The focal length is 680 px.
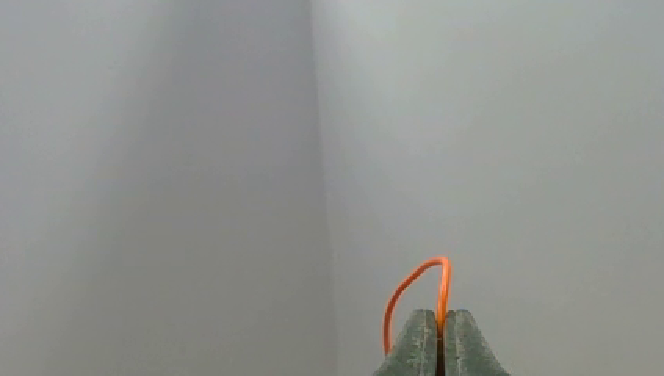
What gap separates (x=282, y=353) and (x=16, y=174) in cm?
43.6

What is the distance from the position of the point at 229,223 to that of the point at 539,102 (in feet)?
1.536

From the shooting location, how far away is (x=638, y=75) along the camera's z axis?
0.621m

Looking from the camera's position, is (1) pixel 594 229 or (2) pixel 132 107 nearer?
(1) pixel 594 229

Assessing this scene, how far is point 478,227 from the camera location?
812 millimetres

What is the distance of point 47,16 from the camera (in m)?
0.836

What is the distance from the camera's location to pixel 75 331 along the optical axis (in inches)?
33.89

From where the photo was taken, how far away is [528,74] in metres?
0.727

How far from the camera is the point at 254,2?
99.1cm

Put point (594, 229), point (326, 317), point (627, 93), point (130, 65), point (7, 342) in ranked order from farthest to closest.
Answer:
point (326, 317), point (130, 65), point (7, 342), point (594, 229), point (627, 93)

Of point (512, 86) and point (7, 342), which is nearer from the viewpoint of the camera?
point (512, 86)

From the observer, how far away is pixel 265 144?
101.0cm

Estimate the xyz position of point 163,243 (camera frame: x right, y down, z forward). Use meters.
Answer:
(-0.212, 0.074, 0.924)

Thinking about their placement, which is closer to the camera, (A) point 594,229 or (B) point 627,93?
(B) point 627,93

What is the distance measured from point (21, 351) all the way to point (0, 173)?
0.663 ft

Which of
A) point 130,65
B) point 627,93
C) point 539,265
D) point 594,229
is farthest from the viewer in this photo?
point 130,65

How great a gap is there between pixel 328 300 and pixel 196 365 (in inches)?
9.08

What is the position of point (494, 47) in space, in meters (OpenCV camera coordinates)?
(0.184, -0.157, 0.763)

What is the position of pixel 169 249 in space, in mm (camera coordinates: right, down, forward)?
(-205, 83, 928)

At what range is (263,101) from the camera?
1.005m

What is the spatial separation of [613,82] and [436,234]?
12.44 inches

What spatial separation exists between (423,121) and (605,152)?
10.57 inches

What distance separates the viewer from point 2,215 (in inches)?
31.97
